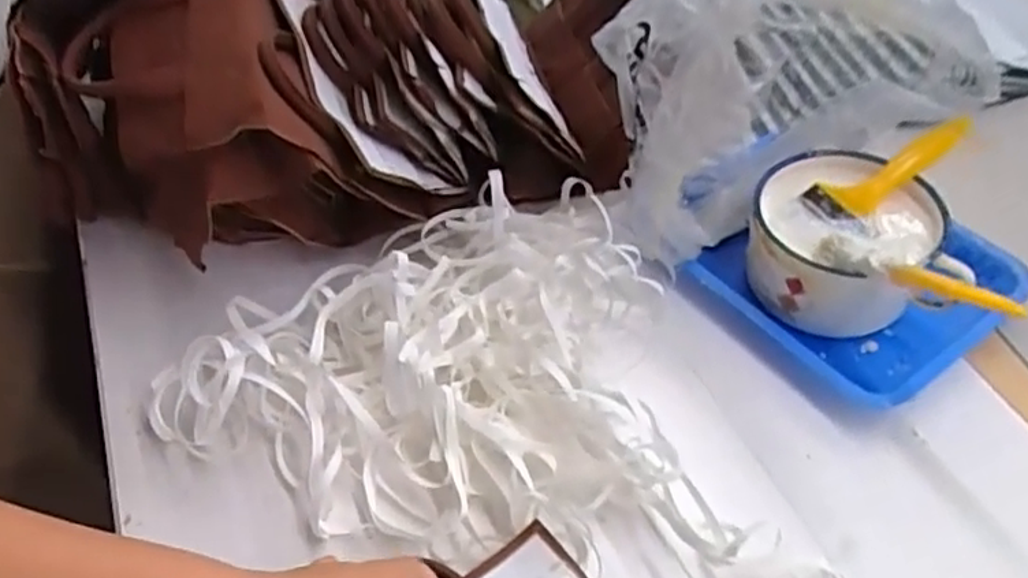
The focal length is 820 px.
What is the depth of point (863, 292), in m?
0.633
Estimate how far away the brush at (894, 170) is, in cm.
67.6
